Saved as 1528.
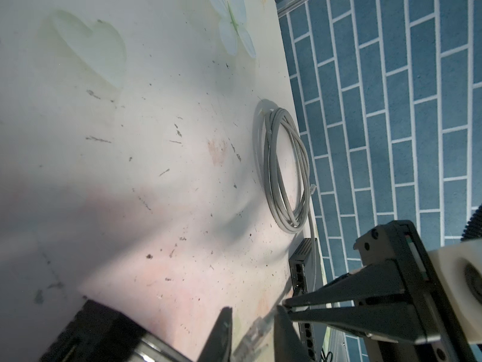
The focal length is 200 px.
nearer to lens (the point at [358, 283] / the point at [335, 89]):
The point at [358, 283]
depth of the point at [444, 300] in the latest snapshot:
4.5 inches
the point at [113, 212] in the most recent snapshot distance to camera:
4.4 inches
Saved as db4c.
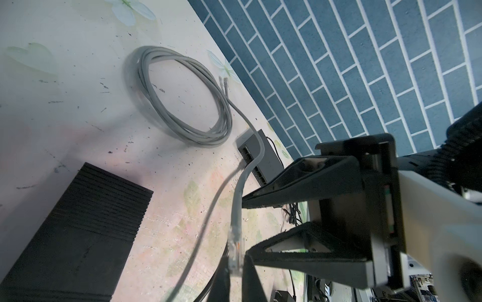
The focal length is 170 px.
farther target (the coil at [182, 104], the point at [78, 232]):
The coil at [182, 104]
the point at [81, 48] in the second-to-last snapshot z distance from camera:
4.5 inches
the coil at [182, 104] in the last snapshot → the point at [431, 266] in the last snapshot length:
12.8 inches
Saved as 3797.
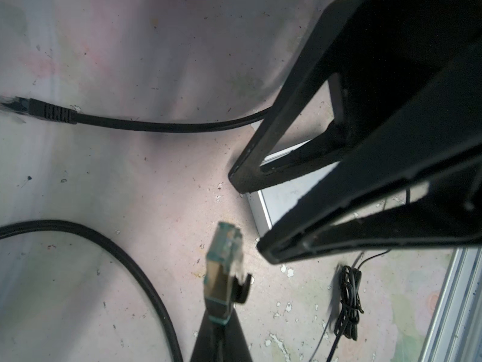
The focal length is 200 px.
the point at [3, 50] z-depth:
4.7 inches
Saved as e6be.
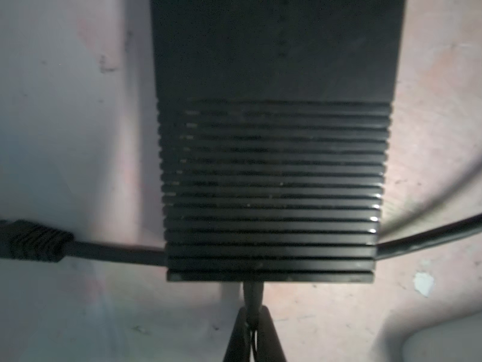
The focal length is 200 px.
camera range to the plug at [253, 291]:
3.1 inches
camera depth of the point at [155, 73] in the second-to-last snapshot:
6.1 inches
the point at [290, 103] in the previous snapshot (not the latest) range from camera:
3.1 inches
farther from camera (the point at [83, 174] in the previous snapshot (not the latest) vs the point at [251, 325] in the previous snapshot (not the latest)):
The point at [251, 325] in the previous snapshot (not the latest)
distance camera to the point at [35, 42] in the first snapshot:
3.9 inches
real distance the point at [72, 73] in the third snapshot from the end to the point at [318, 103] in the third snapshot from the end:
22.1 inches
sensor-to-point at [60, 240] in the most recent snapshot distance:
3.5 inches
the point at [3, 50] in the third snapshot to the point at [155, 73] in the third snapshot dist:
3.6 inches
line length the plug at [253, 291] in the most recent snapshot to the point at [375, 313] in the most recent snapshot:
2.5 inches
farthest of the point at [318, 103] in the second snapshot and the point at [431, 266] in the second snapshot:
The point at [318, 103] in the second snapshot
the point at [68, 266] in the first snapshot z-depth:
3.6 inches
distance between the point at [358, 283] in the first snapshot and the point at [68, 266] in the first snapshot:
6.4 inches
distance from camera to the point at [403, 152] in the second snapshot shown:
20.3 inches
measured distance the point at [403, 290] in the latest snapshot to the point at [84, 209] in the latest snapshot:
5.9 inches
